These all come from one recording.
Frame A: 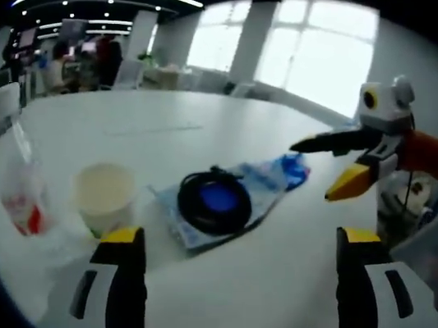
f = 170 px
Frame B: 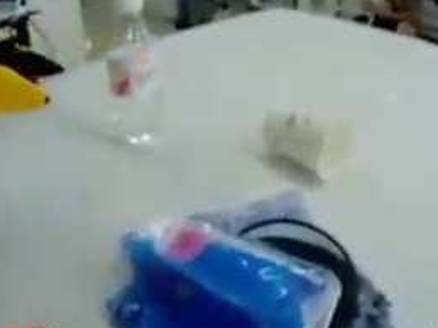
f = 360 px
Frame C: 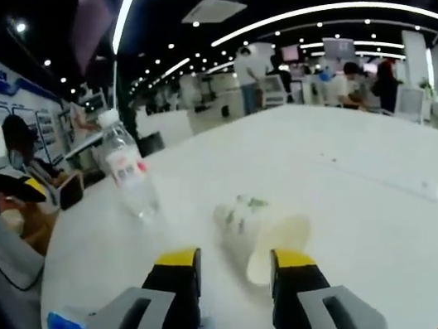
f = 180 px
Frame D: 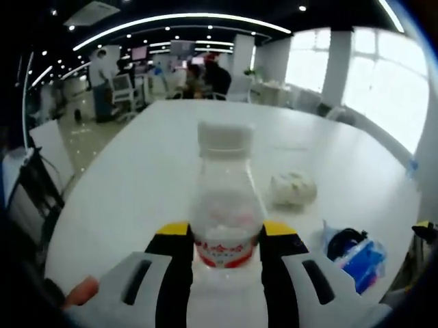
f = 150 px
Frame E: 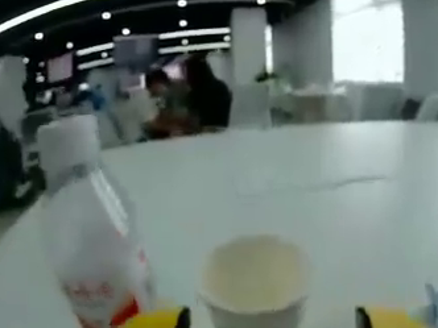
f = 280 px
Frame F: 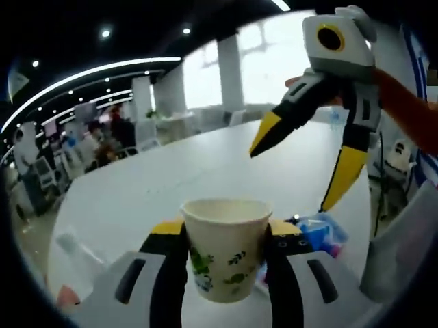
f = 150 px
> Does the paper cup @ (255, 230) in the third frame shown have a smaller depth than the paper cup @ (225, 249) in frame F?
no
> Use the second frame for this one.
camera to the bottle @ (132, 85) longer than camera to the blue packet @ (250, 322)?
yes
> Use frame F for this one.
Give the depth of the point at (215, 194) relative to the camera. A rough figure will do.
about 17 inches
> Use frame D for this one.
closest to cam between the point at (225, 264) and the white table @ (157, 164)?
the point at (225, 264)
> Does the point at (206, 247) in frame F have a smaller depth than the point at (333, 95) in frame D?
yes
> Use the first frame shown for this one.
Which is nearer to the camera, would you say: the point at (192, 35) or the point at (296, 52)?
the point at (296, 52)
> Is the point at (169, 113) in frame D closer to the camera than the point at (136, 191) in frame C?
no
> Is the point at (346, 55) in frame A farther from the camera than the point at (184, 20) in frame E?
no
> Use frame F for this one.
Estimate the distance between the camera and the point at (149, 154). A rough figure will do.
about 33 inches
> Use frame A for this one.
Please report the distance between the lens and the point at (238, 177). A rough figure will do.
about 12 inches
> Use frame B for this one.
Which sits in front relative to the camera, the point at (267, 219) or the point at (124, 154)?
the point at (267, 219)
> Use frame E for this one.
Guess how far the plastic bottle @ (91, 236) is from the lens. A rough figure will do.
about 5 inches
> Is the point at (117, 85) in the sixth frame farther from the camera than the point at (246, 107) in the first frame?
yes
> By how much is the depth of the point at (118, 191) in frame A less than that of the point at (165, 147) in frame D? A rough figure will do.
10 inches
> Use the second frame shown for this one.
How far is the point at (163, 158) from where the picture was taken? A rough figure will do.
about 16 inches
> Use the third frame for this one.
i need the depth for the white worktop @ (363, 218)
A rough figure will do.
about 6 inches
